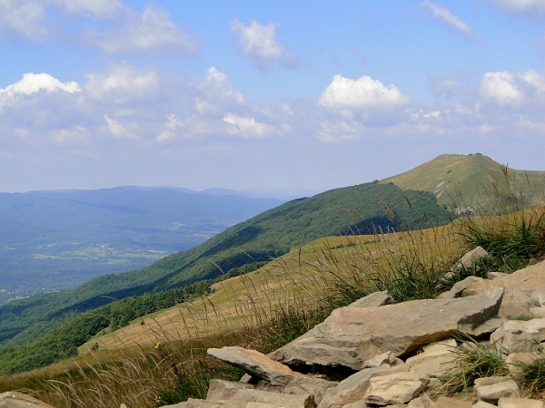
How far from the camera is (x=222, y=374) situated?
24.9ft

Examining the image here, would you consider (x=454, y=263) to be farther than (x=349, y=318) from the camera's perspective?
Yes

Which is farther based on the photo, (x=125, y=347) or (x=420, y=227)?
(x=420, y=227)

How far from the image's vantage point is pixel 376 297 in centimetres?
758

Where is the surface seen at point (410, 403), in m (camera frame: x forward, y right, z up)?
(4.68, 1.20, -1.74)

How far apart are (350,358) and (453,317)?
131 centimetres

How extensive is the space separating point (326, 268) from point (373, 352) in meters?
2.98

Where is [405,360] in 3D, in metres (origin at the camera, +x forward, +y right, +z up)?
(6.32, 1.56, -1.84)

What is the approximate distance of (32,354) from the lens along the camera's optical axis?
247 feet

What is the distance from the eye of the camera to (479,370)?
503 centimetres

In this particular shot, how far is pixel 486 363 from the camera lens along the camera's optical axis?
16.4 ft

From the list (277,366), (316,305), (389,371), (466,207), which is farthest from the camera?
(466,207)

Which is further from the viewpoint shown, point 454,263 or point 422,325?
point 454,263

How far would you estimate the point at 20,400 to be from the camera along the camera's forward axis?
27.2 feet

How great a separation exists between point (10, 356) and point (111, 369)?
8125cm

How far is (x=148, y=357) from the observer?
9.40m

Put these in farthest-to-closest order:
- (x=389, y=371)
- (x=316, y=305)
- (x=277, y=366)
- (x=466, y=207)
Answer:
(x=466, y=207) > (x=316, y=305) > (x=277, y=366) > (x=389, y=371)

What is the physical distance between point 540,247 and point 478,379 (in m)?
5.02

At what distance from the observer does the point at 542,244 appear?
8.93 metres

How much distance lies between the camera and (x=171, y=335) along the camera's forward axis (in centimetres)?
852

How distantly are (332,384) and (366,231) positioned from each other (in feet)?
20.7

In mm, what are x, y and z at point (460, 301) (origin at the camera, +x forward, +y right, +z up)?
(6562, 2291, -1192)

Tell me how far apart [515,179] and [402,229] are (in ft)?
7.94
